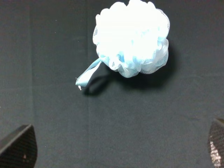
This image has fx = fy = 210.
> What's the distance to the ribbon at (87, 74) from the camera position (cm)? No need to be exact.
37 cm
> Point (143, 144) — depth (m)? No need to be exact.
0.34 m
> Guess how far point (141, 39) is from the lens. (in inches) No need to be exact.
13 in
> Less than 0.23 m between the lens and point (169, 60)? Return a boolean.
false
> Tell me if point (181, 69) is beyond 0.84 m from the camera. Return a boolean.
false
